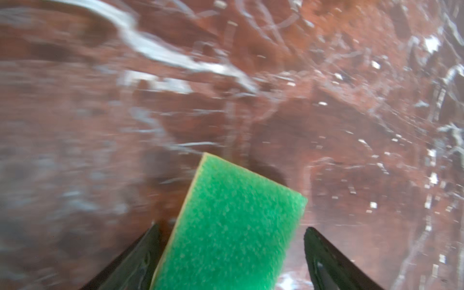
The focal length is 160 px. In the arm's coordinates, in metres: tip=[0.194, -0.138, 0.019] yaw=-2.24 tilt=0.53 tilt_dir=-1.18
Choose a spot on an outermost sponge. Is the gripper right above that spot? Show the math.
Outermost sponge: at (240, 214)
Spot straight below the gripper: (229, 238)
Offset right in the picture ≈ 0.005 m
Offset up in the picture ≈ 0.014 m
Picture right, in the arm's axes = (cos(yaw), sin(yaw)) = (cos(-2.24), sin(-2.24)) = (-0.620, -0.784)
Picture up, in the arm's axes = (-sin(yaw), cos(yaw)) = (0.784, -0.620)
Move = offset right × picture right + offset up × picture up = 0.005 × (-0.620, -0.784) + 0.014 × (0.784, -0.620) = (0.008, -0.013) m
New position = tip + move = (0.194, -0.138) + (0.008, -0.013) = (0.202, -0.151) m
Length of the move = √(0.008² + (-0.013)²) = 0.015 m
Lined up (within 0.02 m)? 0.015 < 0.02, so yes
